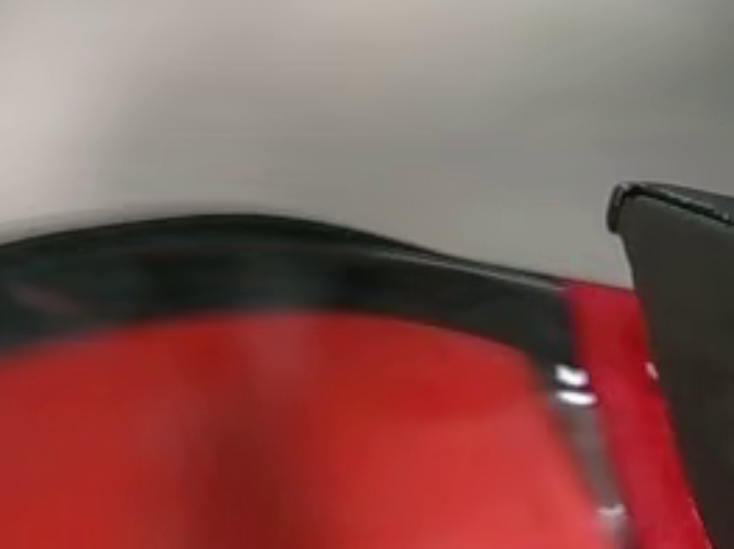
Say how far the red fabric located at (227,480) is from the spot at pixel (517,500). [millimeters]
46 mm.
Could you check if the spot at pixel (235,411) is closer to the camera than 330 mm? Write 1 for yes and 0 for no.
1
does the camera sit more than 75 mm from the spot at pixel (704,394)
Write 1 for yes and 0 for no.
1
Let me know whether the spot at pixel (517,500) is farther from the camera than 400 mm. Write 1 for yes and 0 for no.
0
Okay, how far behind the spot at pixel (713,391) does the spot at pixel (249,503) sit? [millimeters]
90 mm.
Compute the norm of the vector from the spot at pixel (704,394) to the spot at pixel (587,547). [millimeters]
96 mm.
